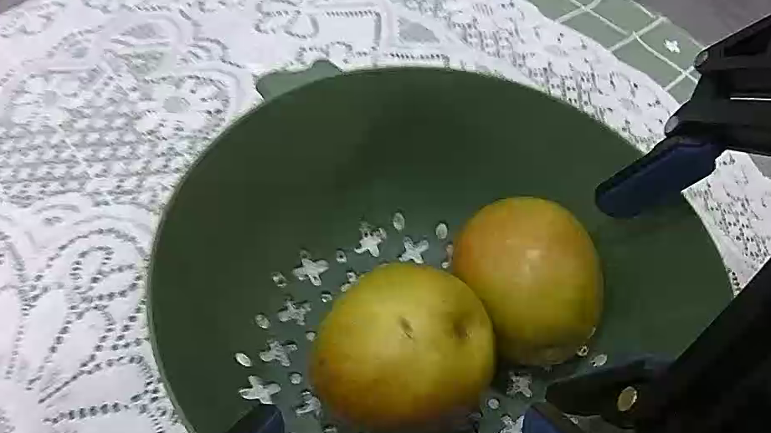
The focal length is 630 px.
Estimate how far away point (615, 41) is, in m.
0.433
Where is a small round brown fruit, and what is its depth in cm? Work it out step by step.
Pixel: (526, 255)
Endpoints: (493, 203), (576, 351)
Size in pixels = √((576 - 493)² + (351 - 203)²) = 170 px
Actual size ≈ 6.6 cm
Depth = focal length × actual size / size in pixels = 630 × 6.6 / 170 = 24.5 cm
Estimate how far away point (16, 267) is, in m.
0.263
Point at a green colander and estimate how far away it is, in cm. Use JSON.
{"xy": [350, 171], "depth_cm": 26.6}
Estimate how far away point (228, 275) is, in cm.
22.7
